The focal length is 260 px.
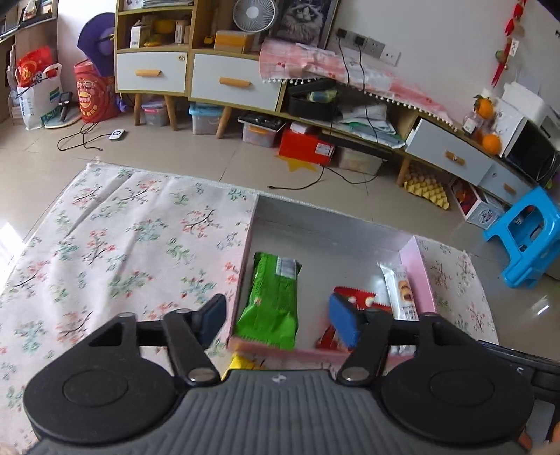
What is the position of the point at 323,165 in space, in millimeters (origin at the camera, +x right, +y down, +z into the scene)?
(199, -315, 1089)

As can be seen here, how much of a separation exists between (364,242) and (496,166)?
110.3cm

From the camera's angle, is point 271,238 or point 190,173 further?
point 190,173

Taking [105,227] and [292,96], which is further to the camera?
[292,96]

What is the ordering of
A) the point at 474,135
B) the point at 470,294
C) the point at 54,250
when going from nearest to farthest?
the point at 54,250 → the point at 470,294 → the point at 474,135

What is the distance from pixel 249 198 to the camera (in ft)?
1.280

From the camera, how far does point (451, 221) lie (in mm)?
1079

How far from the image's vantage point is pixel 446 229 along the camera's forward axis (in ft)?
3.372

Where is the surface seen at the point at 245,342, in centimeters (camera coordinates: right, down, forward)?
(-2.8, 9.0, 21.2)

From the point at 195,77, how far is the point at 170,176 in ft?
2.350

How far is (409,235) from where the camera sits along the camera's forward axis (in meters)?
0.367

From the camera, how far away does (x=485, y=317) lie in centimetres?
34.0

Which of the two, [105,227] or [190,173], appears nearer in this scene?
[105,227]

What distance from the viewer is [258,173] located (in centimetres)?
97.4

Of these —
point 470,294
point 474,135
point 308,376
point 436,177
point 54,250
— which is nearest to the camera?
point 308,376

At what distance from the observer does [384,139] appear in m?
0.919

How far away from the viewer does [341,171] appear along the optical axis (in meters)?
1.098

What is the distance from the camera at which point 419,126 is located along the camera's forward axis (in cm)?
84.6

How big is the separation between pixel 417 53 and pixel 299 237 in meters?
1.157

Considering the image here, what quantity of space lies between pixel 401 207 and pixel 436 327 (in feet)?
3.553

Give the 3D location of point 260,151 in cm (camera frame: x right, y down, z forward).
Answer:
(-7.4, -36.8, 107.0)

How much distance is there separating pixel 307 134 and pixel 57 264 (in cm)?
98.1

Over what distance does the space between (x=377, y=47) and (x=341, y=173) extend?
63.9cm
